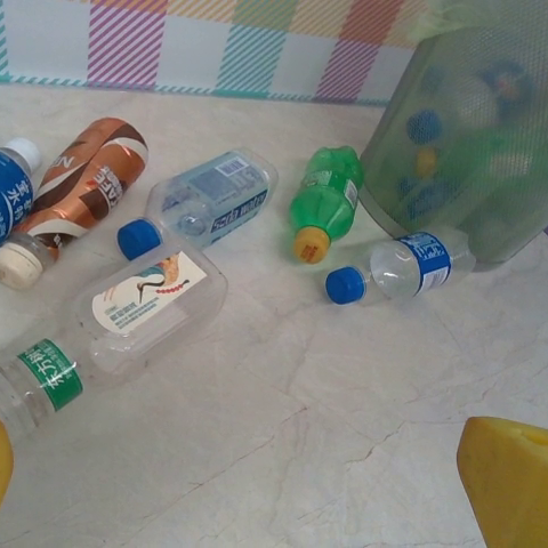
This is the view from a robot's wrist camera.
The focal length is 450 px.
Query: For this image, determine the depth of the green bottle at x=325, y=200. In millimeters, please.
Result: 406 millimeters
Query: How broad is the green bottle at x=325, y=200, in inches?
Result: 2.1 inches
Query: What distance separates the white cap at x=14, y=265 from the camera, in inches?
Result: 11.8 inches
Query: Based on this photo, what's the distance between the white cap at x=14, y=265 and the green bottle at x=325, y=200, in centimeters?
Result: 26.2 centimeters
